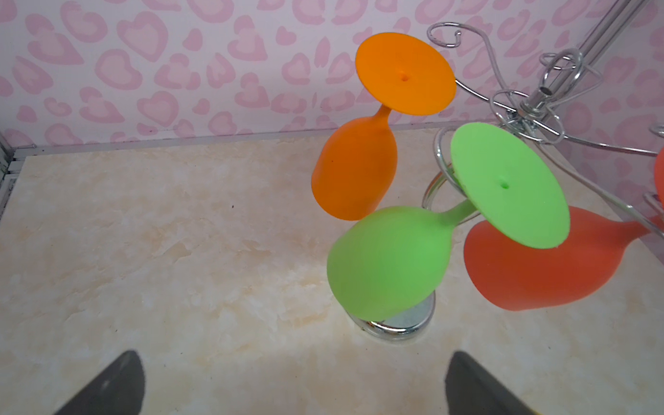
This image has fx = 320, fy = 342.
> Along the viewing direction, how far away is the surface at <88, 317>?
About 40 centimeters.
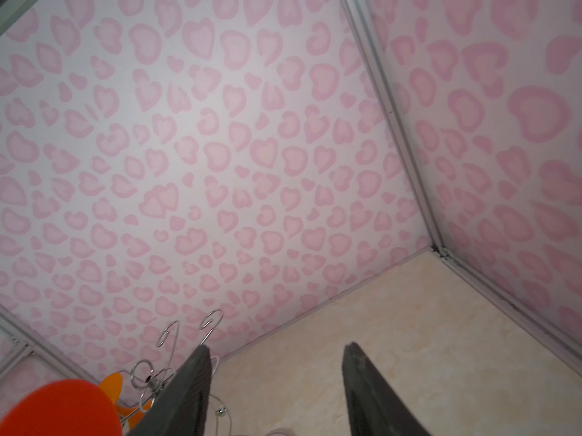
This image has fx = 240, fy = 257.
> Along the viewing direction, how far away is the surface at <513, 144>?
About 38 centimeters.
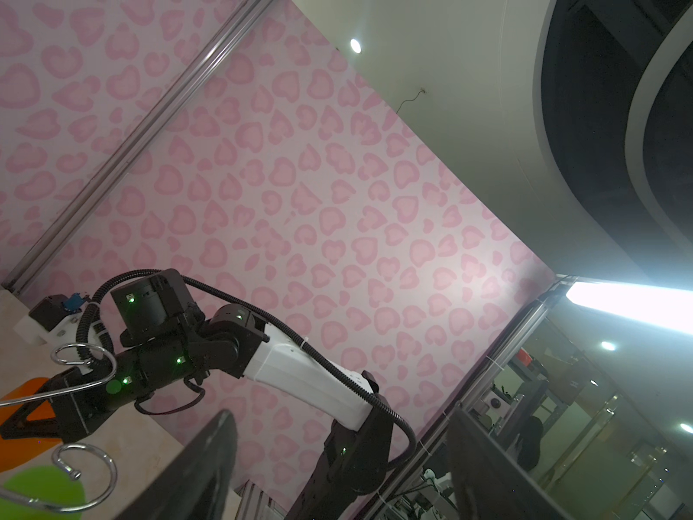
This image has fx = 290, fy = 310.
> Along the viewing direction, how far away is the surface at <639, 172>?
About 166 centimeters.
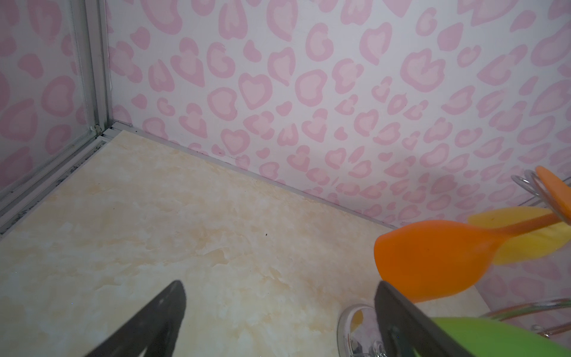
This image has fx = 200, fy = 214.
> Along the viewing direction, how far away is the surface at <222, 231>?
About 39 centimeters.
